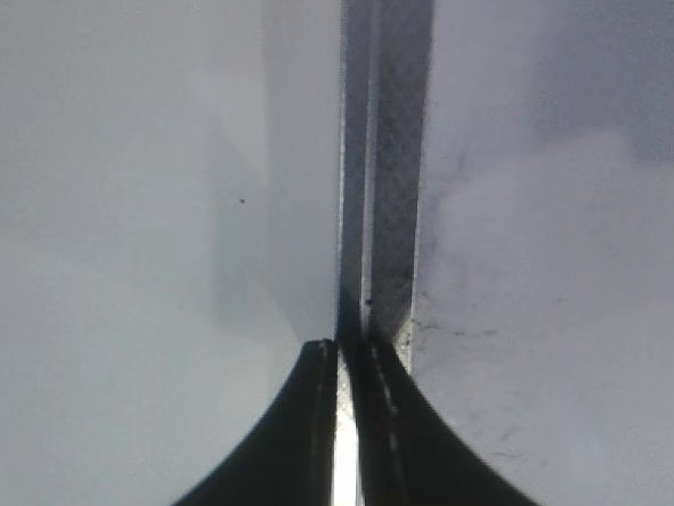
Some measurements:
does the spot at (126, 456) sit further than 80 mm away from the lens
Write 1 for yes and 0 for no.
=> 1
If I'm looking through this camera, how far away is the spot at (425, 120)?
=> 109 mm
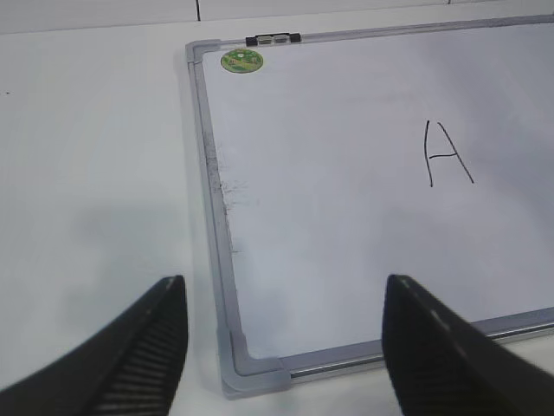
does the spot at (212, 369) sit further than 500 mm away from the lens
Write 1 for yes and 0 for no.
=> 0
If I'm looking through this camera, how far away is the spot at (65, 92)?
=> 505 mm
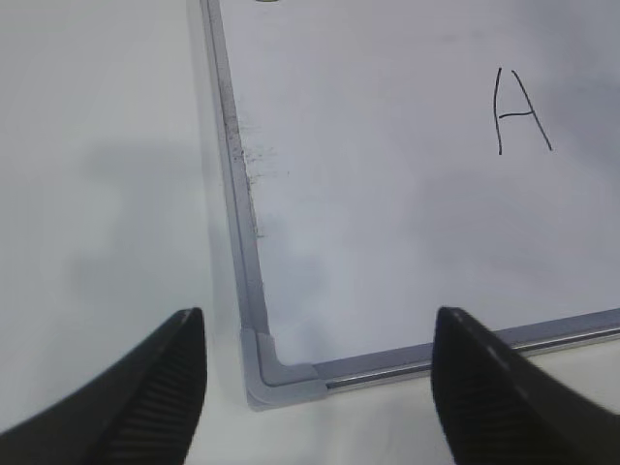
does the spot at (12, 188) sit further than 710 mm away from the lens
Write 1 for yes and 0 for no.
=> 0
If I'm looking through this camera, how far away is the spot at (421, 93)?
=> 413 mm
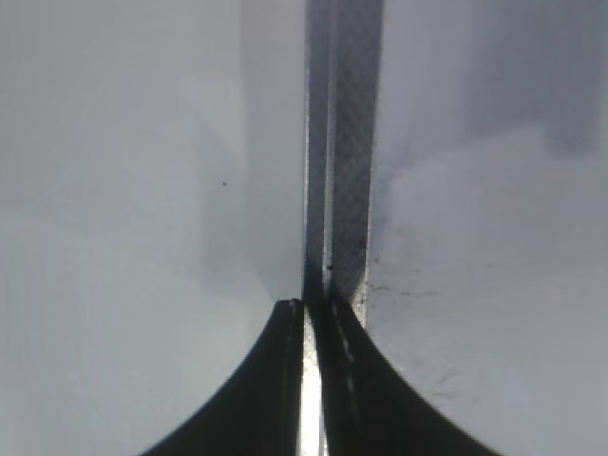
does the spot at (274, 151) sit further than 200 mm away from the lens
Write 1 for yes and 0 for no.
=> 0
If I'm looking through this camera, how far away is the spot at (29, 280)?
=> 129 mm
